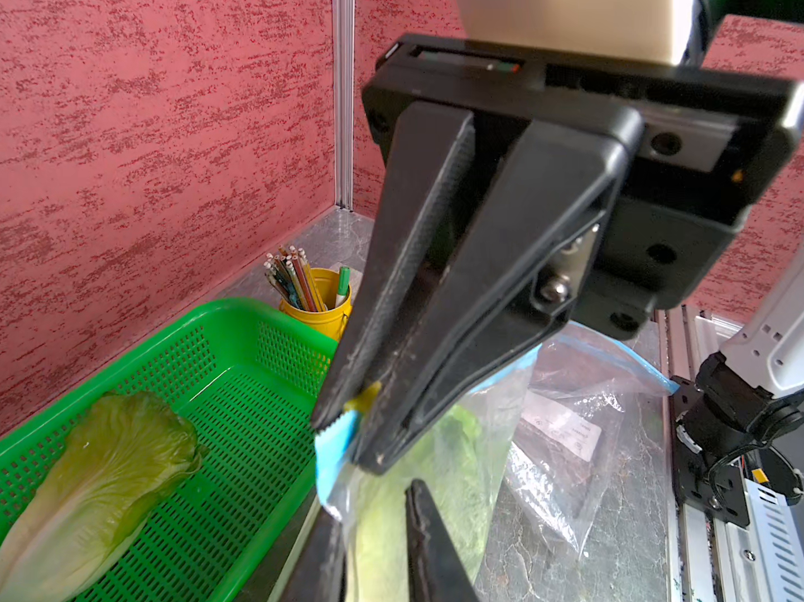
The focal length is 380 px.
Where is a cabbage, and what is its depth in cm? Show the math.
Pixel: (134, 451)
Edge pixels: (46, 478), (126, 549)
Size in pixels = √((126 - 46)² + (549 - 478)²) = 107 px
Actual size ≈ 9.4 cm
Distance = focal length × actual size / size in pixels = 380 × 9.4 / 107 = 33.4 cm
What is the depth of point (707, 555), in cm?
40.4
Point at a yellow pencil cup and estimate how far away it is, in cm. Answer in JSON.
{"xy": [327, 321], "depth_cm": 49.3}
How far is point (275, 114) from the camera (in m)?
0.701
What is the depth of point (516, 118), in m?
0.086
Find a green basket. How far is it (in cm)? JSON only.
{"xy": [234, 365], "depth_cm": 54.4}
